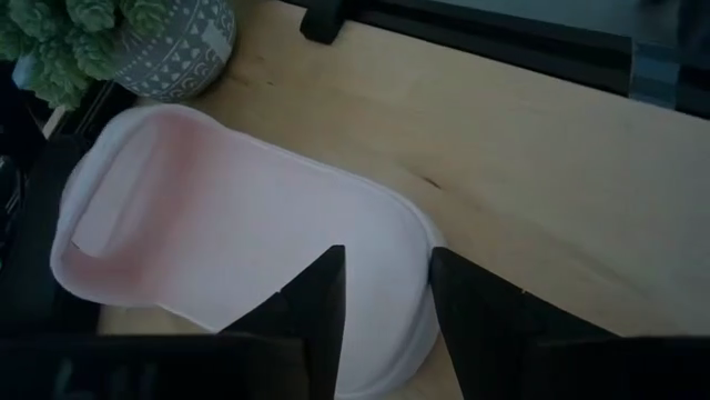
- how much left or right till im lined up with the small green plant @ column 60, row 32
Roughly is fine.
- 16 centimeters to the left
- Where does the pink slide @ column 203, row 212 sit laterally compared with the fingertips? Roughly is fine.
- 9 centimeters to the left
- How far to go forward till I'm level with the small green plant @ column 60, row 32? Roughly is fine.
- around 10 centimeters
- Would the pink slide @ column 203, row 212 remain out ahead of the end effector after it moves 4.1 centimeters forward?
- yes
